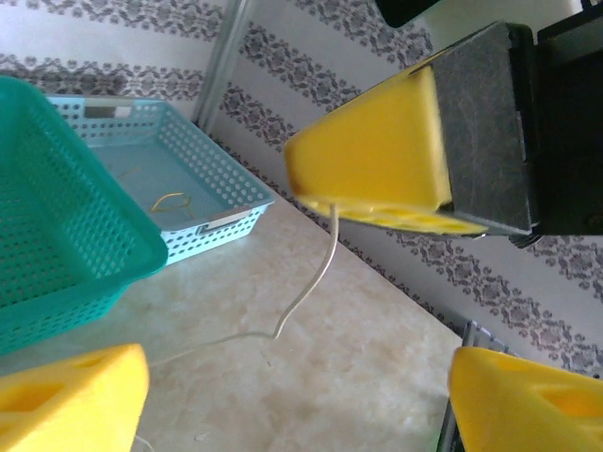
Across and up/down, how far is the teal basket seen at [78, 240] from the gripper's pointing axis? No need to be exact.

25 centimeters to the left / 12 centimeters down

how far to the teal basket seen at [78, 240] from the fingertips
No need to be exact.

roughly 40 centimeters

